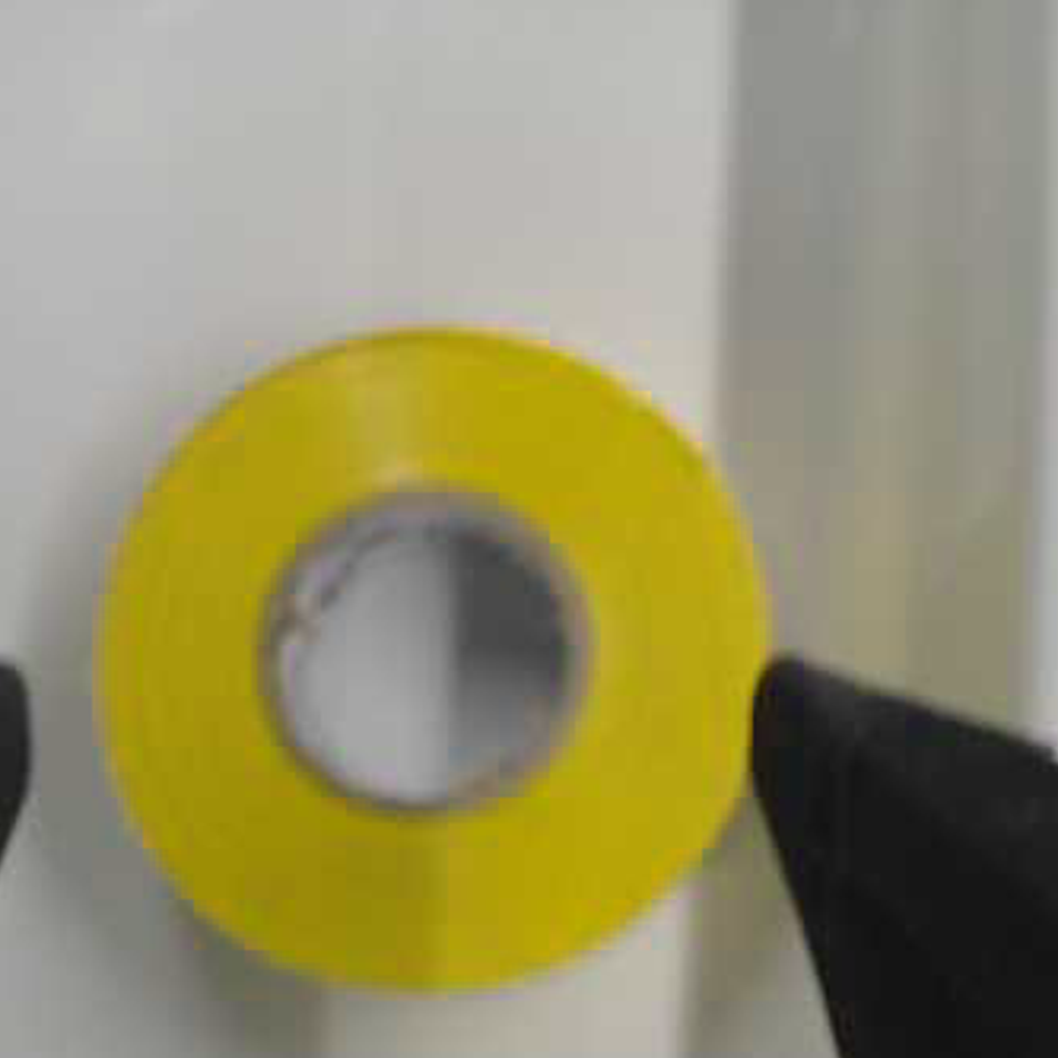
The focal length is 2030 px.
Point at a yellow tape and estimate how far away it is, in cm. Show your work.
Position in the image: (427, 659)
Edges: (433, 332), (433, 986)
Span in pixels = 986 - 332 = 654 px
Real span ≈ 7.1 cm
Depth = focal length · real span / span in pixels = 2030 · 7.1 / 654 = 22.0 cm
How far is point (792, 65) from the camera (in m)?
0.246
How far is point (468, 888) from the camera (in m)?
0.214
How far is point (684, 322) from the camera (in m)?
0.242
